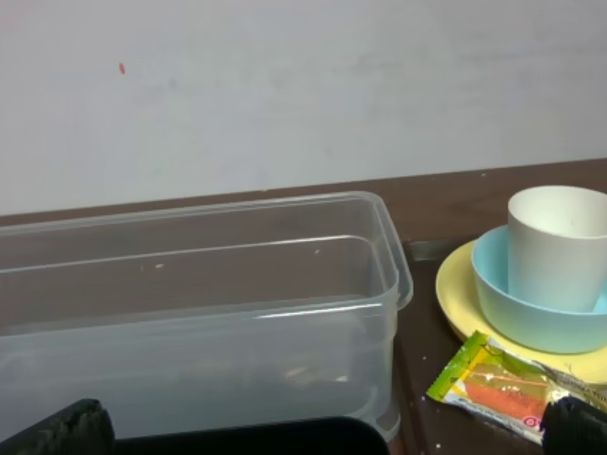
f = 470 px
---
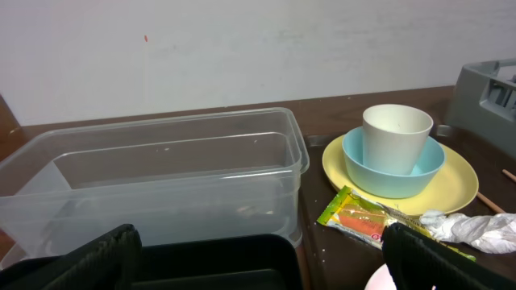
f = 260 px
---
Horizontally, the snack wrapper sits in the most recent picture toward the right.
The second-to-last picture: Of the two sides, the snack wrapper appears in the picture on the right.
